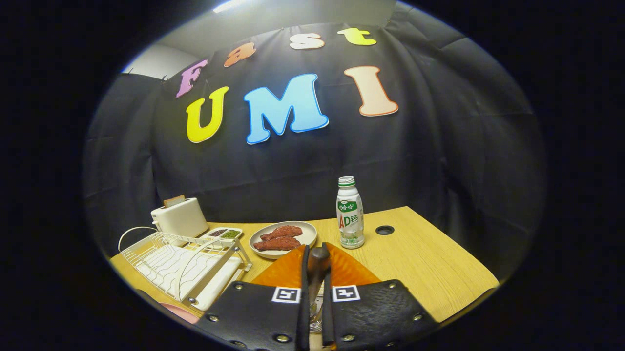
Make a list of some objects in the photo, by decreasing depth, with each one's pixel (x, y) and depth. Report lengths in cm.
yellow letter: [196, 133], 60.9 cm
blue letter: [299, 95], 55.1 cm
orange letter: [376, 102], 52.3 cm
white plate: [308, 236], 44.0 cm
white plastic bottle: [349, 211], 33.1 cm

